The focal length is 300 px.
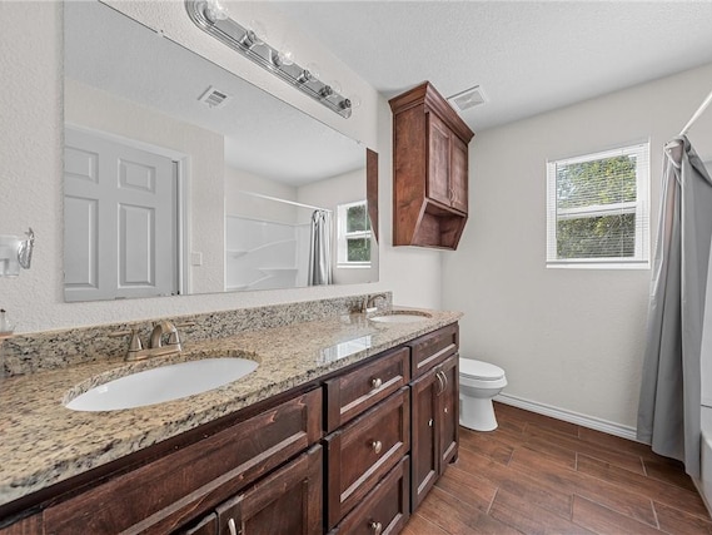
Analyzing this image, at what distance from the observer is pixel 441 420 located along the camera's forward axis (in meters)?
1.60

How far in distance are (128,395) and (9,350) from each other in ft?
1.00

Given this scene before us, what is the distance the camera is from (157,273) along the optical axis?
1.09m

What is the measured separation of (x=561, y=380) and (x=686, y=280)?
108cm

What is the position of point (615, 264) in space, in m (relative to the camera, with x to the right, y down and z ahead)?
(1.86, -0.02, 2.14)

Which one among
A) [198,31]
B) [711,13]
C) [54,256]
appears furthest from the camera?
[711,13]

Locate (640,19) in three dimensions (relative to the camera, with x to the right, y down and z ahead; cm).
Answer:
(143, -125, 150)

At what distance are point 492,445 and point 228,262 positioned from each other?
6.65ft

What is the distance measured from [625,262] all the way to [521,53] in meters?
1.59

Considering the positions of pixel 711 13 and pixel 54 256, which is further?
pixel 711 13

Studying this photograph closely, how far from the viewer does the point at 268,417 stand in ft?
2.49

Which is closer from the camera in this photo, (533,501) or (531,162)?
(533,501)

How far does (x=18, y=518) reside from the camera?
0.43 meters

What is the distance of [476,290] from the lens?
108 inches

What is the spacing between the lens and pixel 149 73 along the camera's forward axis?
1.08m

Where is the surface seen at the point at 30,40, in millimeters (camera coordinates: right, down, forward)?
(-933, -650, 869)

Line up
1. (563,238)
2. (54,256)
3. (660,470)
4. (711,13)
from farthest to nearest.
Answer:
(563,238)
(660,470)
(711,13)
(54,256)

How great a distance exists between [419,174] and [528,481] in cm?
196

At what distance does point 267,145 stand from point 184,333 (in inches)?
36.5

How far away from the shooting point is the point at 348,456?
1022mm

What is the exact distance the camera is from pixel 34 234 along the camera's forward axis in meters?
0.87

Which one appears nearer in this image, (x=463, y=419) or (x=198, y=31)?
(x=198, y=31)

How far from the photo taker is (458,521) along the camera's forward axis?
4.63 ft
